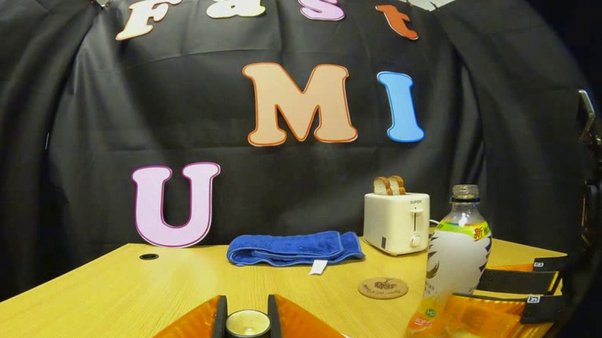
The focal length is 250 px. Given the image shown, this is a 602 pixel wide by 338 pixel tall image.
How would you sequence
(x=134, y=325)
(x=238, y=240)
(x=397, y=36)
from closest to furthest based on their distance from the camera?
(x=134, y=325)
(x=238, y=240)
(x=397, y=36)

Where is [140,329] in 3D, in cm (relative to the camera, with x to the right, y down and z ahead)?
(-19.7, 24.0, 20.0)

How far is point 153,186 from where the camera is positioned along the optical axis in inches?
30.81

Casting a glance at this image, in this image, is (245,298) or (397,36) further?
(397,36)

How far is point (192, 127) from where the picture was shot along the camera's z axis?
0.835 meters

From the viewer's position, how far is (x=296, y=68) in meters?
0.927

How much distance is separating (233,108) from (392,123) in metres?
0.672

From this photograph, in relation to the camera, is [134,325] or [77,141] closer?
[134,325]

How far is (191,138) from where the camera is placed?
0.832 m

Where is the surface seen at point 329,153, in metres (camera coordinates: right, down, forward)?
(0.109, -0.069, 0.918)

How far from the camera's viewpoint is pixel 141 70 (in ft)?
2.682

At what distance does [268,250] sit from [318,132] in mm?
534

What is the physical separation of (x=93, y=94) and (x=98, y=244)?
0.777 m

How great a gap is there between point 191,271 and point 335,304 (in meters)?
0.346

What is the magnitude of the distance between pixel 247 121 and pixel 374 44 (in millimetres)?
803

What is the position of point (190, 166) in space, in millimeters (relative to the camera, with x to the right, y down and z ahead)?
(-401, -14, 823)

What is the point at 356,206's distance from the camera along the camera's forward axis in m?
0.923

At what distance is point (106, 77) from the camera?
794 millimetres

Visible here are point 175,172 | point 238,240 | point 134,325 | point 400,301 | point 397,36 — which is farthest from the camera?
point 397,36

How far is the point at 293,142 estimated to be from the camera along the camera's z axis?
0.894 metres

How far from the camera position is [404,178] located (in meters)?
0.992

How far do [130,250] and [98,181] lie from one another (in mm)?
376

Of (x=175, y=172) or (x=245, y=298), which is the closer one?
(x=245, y=298)
